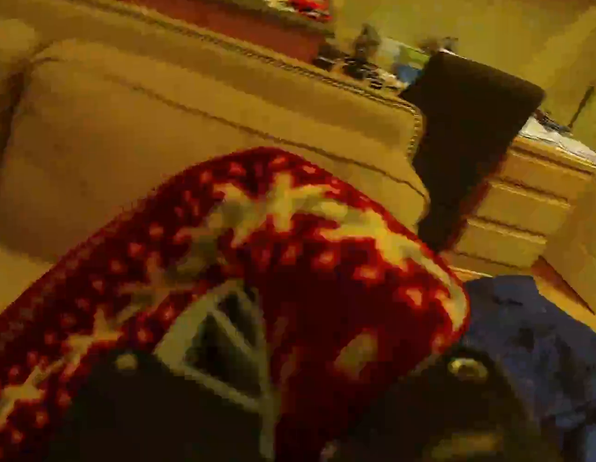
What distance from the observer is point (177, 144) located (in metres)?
0.615

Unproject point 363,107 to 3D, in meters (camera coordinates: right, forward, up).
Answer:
(0.124, 0.827, 0.227)

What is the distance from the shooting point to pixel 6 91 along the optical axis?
1.951ft

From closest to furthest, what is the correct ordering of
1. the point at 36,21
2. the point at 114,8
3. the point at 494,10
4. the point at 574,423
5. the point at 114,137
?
the point at 114,137, the point at 36,21, the point at 114,8, the point at 574,423, the point at 494,10

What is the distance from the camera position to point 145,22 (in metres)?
0.739

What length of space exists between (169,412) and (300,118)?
26.38 inches

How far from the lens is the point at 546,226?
2.040m

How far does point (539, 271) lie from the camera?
94.48 inches

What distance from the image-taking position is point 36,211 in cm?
60.3

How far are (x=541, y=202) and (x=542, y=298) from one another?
48.5 centimetres

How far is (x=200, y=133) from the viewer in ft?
2.055

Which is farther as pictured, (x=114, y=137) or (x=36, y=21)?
(x=36, y=21)

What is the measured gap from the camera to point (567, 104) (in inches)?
89.71

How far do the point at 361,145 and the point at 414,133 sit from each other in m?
0.209

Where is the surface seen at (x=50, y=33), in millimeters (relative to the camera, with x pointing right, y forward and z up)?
(-411, 672, 315)

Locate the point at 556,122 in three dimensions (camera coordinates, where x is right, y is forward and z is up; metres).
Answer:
(1.302, 2.136, 0.516)

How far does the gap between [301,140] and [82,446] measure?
2.045 ft

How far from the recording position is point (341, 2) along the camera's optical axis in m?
1.929

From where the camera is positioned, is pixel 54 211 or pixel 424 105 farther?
pixel 424 105

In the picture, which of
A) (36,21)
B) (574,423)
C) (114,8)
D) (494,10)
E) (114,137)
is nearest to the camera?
(114,137)

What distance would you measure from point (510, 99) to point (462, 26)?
90.3 centimetres

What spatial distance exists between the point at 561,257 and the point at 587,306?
28.8 cm

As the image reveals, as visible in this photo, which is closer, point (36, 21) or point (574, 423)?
point (36, 21)
